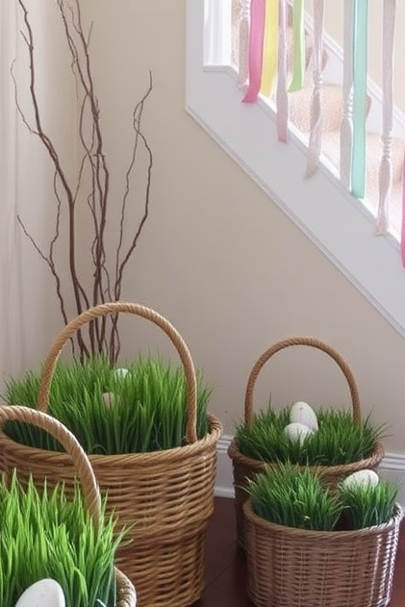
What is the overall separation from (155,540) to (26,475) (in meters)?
0.28

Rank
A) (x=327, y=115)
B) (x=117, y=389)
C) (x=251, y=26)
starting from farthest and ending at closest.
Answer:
(x=327, y=115), (x=251, y=26), (x=117, y=389)

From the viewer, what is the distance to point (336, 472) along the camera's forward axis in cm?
289

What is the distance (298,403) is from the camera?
123 inches

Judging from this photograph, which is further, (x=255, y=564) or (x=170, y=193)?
(x=170, y=193)

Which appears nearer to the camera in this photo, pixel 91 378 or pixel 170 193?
pixel 91 378

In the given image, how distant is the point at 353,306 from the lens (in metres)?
3.38

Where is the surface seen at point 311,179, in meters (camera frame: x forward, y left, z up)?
(3.37, -0.27, 0.31)

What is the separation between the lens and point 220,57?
11.3ft

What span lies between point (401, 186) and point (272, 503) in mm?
1649

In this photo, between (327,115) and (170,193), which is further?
(327,115)

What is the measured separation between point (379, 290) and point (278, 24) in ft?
2.39

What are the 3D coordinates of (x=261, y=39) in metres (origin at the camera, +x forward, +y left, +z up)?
(3.37, -0.15, 0.67)

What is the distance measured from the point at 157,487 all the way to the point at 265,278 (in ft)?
3.14

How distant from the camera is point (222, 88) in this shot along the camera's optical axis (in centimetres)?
342

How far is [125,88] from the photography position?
11.5 ft

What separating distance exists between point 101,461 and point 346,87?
125 cm

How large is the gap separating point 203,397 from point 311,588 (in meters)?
0.44

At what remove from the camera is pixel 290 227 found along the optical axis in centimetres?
340

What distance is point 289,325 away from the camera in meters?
3.44

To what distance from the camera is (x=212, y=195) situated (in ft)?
11.4

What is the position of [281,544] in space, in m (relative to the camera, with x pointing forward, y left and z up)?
(2.69, -0.15, -0.48)

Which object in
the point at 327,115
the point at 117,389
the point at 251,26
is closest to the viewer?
the point at 117,389
